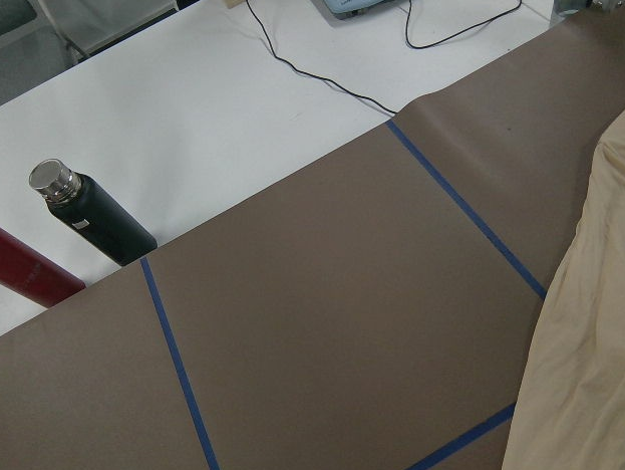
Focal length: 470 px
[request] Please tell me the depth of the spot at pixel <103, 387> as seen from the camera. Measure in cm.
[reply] 56.9 cm
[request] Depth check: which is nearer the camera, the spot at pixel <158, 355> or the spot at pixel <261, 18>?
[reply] the spot at pixel <158, 355>
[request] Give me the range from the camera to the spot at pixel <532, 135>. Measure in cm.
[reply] 61.4 cm
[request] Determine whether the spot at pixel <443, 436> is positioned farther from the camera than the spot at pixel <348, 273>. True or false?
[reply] false
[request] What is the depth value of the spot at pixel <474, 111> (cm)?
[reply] 65.3 cm
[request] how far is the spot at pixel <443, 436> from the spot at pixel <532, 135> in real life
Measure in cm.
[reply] 39.8 cm
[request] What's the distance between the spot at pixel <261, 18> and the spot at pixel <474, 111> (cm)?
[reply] 59.6 cm
